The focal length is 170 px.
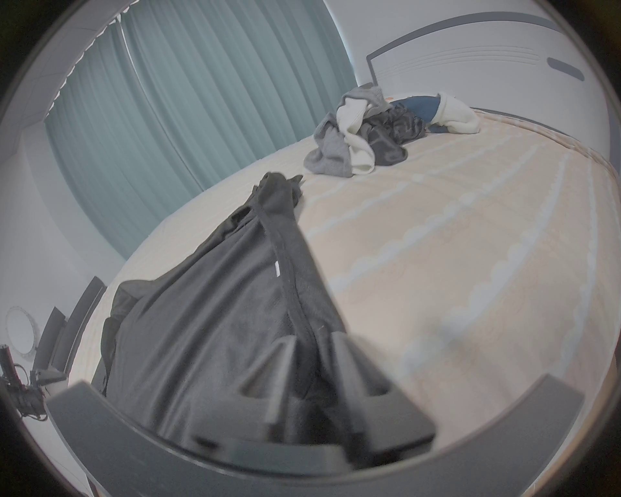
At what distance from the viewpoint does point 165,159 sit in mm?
1127

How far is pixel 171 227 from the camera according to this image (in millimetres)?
661

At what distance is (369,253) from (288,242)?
0.291 ft

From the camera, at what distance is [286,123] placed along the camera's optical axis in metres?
1.233

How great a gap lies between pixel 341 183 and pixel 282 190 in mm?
101

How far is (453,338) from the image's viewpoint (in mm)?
72

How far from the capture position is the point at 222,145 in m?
1.220

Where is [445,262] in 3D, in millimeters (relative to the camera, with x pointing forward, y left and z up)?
(107, -105, -10)

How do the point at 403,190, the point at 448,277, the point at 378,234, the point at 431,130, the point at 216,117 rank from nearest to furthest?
the point at 448,277, the point at 378,234, the point at 403,190, the point at 431,130, the point at 216,117

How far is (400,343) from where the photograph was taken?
8.5cm

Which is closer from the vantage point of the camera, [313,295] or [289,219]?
[313,295]

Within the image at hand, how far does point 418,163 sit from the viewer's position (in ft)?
0.758

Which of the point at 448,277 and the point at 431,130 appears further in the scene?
the point at 431,130

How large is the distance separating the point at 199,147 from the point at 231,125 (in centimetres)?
34.4

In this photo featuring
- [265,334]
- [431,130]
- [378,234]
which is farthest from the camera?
[431,130]

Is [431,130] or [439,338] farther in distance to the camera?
[431,130]

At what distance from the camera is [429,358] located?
0.236 feet

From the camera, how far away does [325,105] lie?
1.225 m

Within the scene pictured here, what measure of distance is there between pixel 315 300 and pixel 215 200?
646 mm

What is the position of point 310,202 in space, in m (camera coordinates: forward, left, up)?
(0.255, -0.002, 0.072)

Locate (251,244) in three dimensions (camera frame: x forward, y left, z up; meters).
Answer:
(0.205, 0.074, 0.006)

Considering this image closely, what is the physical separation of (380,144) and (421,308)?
0.917 feet

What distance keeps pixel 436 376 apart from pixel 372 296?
6.7 centimetres
